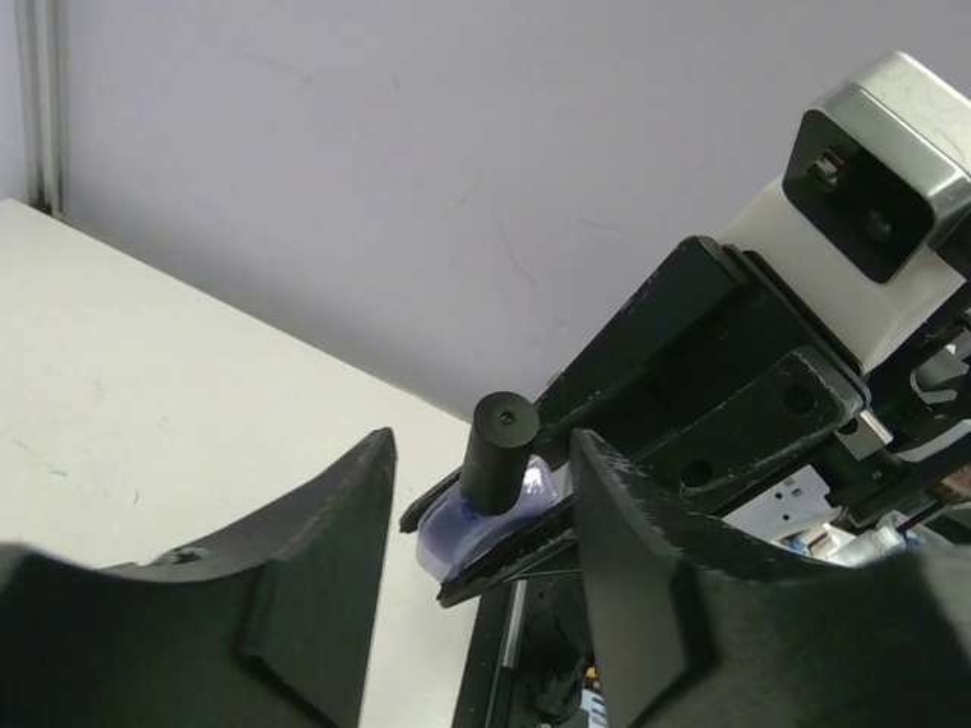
Q1. Give me the signed offset of the likely slippery purple bottle from the camera along each of the axes x right, y down, z forward, in centimetres.
A1. [0.4, 2.8, 14.5]

